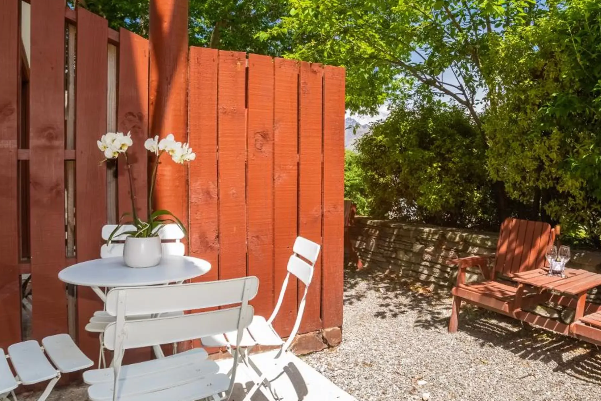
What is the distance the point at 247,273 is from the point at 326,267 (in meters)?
0.66

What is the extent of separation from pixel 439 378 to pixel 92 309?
2.38m

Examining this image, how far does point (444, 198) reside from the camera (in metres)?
5.99

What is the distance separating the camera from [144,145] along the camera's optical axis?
339 cm

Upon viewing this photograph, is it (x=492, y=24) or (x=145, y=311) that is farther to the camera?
(x=492, y=24)

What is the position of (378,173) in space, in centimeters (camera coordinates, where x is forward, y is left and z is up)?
(707, -117, 41)

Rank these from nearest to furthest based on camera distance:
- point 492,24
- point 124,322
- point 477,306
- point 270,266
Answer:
point 124,322, point 270,266, point 477,306, point 492,24

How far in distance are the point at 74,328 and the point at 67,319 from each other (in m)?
0.10

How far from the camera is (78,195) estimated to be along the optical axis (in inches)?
128

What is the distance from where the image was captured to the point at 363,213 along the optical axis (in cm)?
789

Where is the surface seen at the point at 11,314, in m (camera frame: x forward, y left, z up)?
(3.12, 1.67, -0.65)

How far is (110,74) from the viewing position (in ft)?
11.2

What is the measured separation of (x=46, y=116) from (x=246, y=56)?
1331 mm

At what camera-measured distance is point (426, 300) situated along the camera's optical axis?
538 centimetres

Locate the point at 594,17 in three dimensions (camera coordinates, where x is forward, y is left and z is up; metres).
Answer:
(3.72, -2.47, 1.54)

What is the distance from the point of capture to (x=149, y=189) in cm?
353

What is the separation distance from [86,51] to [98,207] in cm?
99

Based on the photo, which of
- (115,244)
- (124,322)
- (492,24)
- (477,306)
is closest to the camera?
(124,322)

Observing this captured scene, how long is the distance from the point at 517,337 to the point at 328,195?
82.8 inches

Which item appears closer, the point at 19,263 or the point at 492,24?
the point at 19,263

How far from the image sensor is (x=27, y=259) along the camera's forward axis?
3350mm

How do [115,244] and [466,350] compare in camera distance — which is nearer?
[115,244]

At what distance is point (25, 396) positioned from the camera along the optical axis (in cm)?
325
